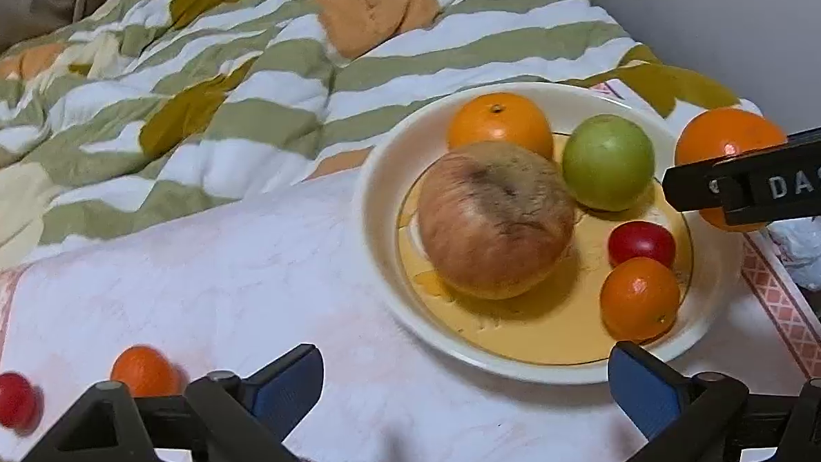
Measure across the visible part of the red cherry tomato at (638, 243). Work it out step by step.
Physical size ≈ 3.5 cm
Endpoints: (607, 242), (676, 245)
Apparent size = √((676 - 607)² + (245 - 242)²) = 69 px
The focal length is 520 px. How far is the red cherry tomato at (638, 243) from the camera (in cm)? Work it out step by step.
Depth = focal length × physical size / apparent size = 520 × 3.5 / 69 = 26.4 cm
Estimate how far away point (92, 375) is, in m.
0.220
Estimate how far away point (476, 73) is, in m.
0.706
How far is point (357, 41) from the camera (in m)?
0.749
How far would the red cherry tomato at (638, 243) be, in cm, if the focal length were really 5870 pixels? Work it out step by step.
Depth = focal length × physical size / apparent size = 5870 × 3.5 / 69 = 297.8 cm
